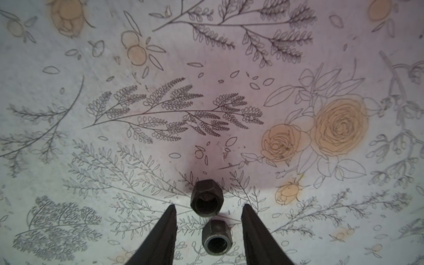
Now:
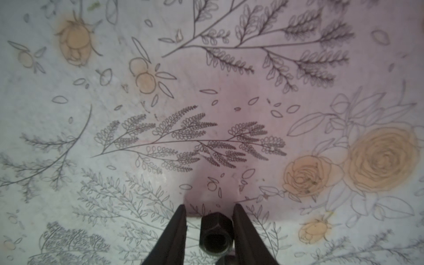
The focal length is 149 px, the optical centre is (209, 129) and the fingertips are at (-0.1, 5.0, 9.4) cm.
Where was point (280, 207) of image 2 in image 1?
[259, 172]
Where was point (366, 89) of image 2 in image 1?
[327, 65]
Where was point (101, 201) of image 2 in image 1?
[92, 172]
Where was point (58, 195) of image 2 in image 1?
[48, 168]
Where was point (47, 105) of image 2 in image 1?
[38, 75]
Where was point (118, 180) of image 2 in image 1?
[109, 151]
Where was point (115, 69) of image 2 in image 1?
[107, 41]
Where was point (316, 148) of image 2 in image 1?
[288, 117]
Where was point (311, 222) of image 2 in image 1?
[285, 184]
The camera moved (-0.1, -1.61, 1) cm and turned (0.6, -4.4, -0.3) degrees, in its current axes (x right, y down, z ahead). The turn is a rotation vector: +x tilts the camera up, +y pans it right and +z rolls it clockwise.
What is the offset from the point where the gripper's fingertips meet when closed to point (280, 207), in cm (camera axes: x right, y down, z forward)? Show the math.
Same point in image 1: (259, 172)
Lens distortion: small
Corrected for the turn = (259, 172) rotated by (-0.6, 4.4, 0.3) degrees = (272, 175)
Parallax in y = 175 − 207 = -32 px
Pixels from centre = 175 − 129 = 46 px
Depth = (focal length × move down − pixels from centre × move ahead) ÷ parallax = (149 × (-1.61) − 46 × 1) ÷ (-32) = (-239.89 − 46) ÷ (-32) = -285.89 ÷ (-32) = 8.9 cm
Right of the camera ≈ 4.3 cm
Down from the camera ≈ 4.4 cm
Offset = (right, down, depth) − fingertips = (4.3, 4.4, 8.9) − (-0.1, 5.0, 9.4) = (4.4, -0.6, -0.5) cm
Between the fingers? maybe
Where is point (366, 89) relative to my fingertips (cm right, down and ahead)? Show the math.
Same point in image 1: (327, 65)
Lens distortion: small, but non-square pixels can throw off triangulation
Estimated depth ≈ 7.5 cm
Right of the camera = (x − centre x) × depth ÷ focal length = (366 − 209) × 7.5 ÷ 149 = 7.9 cm
Down from the camera = (y − centre y) × depth ÷ focal length = (89 − 129) × 7.5 ÷ 149 = -2.0 cm
Offset = (right, down, depth) − fingertips = (7.9, -2.0, 7.5) − (-0.1, 5.0, 9.4) = (8.0, -7.0, -1.9) cm
Between the fingers? no
